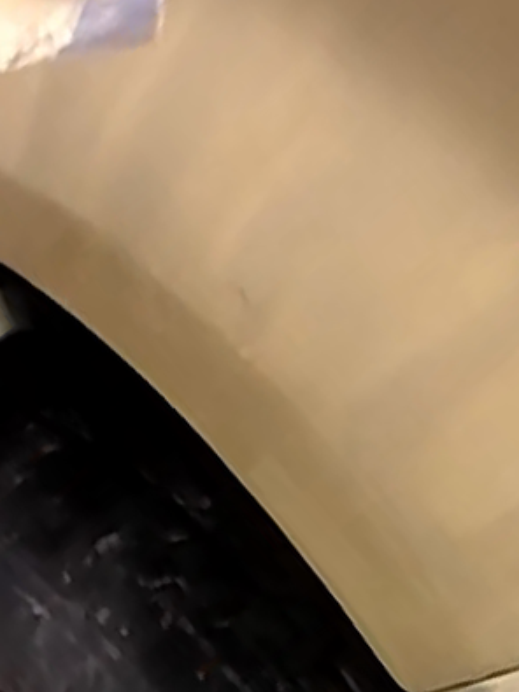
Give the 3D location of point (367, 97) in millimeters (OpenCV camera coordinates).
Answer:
(26, -60, 272)

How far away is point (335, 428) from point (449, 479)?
3.2cm

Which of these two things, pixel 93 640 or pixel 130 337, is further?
pixel 93 640

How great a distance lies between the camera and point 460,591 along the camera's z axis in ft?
0.864

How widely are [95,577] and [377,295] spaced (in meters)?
0.184

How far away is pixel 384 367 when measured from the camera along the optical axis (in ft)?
0.887

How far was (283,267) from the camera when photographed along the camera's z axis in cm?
28.0

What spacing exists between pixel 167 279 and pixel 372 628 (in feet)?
0.369

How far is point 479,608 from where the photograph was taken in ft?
0.858

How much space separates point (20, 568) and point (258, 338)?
0.595 ft

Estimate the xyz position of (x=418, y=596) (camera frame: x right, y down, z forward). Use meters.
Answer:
(0.042, 0.066, 0.268)

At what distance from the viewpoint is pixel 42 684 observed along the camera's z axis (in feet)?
1.319

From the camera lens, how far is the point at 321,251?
276 mm

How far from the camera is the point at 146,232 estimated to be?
0.982ft

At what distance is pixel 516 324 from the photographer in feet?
0.850

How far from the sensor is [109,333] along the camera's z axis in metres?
0.310

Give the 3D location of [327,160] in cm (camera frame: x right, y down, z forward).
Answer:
(1.6, -4.6, 27.6)

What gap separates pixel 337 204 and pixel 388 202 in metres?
0.013

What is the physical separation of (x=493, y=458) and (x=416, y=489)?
0.021 meters
